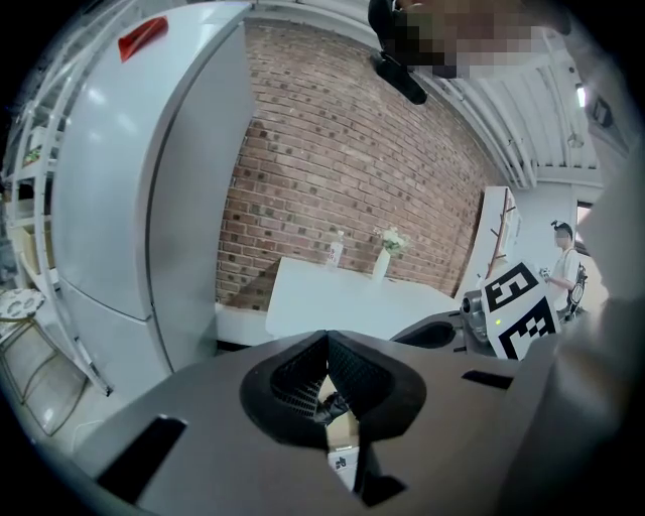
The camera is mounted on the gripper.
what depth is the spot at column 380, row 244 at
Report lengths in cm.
96.4 centimetres.
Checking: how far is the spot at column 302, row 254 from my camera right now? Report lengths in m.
0.860 metres.
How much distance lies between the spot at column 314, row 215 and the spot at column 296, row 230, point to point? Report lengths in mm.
130 millimetres.
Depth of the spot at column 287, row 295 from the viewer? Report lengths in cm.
44.3 centimetres.
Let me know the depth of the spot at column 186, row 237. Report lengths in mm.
375 millimetres.
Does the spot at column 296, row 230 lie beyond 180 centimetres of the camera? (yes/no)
No.
